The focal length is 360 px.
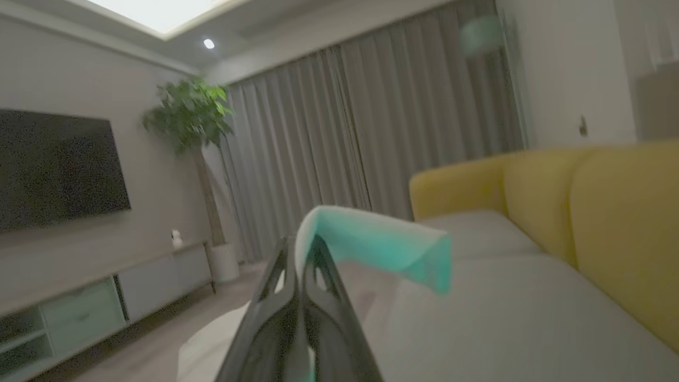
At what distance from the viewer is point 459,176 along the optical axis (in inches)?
102.48

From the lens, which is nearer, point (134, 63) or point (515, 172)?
point (515, 172)

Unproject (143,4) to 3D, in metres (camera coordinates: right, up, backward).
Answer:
(-1.630, 1.562, -2.879)

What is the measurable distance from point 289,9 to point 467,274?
3.080 meters

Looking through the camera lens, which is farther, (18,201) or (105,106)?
(105,106)

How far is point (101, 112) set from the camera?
2622 millimetres

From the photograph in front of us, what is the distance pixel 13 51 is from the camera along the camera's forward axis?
207.1 cm

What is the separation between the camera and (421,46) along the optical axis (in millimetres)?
3450

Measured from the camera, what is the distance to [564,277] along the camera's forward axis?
1.041m

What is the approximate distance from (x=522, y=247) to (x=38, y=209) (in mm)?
2541

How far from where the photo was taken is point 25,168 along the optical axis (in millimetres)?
1897

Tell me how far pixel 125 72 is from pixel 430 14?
2.768 metres

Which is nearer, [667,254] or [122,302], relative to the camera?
[667,254]

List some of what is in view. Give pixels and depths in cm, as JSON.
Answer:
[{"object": "potted plant", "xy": [189, 114], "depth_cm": 313.1}, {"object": "wall television", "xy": [9, 164], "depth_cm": 181.3}, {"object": "low cabinet", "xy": [16, 333], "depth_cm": 152.6}]

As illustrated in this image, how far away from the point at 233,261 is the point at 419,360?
9.547ft

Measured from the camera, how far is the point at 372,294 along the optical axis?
224.1 centimetres

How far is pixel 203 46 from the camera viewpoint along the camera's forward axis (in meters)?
3.646

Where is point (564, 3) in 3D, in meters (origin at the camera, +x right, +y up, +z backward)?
(1.079, 0.899, -1.870)
